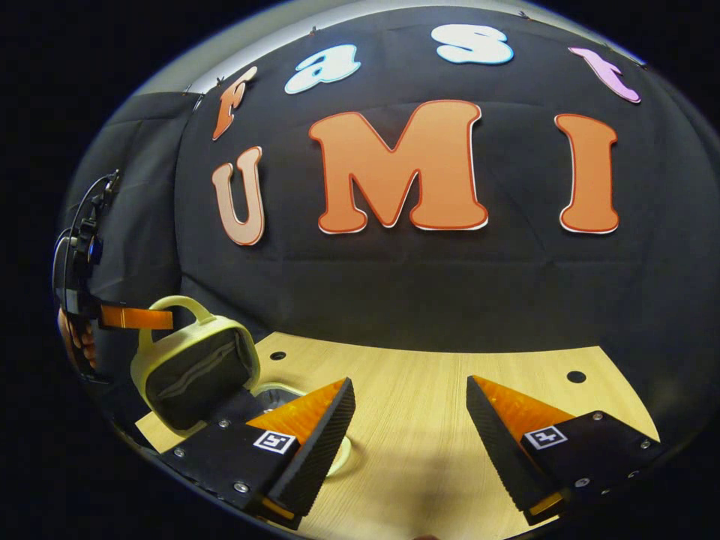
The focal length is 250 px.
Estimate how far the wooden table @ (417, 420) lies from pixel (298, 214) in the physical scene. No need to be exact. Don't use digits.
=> six hundred thirteen millimetres
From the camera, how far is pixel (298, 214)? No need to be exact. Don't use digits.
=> five hundred ninety-four millimetres
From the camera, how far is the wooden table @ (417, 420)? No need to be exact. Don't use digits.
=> four hundred six millimetres
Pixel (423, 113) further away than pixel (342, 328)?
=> no
